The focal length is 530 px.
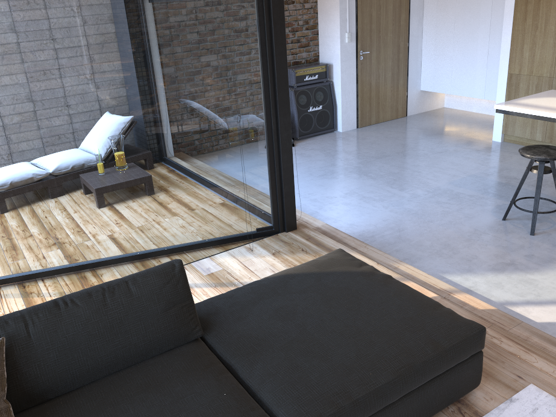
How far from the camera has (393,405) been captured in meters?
2.07

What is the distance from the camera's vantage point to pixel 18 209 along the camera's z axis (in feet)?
11.6

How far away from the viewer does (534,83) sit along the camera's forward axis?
6.04 metres

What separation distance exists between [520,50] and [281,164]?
3.78m

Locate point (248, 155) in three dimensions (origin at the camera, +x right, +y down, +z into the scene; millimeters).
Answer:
(-213, -379, 3849)

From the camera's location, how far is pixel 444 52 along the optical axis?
7.63 metres

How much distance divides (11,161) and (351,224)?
2.69 meters

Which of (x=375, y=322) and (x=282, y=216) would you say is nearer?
(x=375, y=322)

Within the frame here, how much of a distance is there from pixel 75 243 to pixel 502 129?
16.9ft

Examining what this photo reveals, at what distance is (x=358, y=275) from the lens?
2679mm

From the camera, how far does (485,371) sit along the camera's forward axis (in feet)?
8.28

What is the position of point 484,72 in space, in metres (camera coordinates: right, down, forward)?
(2.76, -1.82, 7.16)

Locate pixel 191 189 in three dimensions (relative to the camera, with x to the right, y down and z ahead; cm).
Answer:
(-62, -14, 382)

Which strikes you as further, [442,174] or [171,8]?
[442,174]

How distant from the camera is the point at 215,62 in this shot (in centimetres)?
356

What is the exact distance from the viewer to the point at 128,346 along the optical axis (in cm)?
212

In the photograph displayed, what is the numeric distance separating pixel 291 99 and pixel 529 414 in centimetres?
546

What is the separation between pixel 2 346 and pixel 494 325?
234cm

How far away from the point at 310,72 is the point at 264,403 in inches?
229

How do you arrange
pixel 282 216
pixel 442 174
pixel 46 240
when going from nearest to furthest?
1. pixel 46 240
2. pixel 282 216
3. pixel 442 174

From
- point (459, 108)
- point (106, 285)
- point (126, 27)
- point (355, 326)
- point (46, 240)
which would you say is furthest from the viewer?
point (459, 108)

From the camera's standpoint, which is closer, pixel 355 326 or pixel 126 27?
pixel 355 326

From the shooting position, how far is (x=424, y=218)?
4664 mm
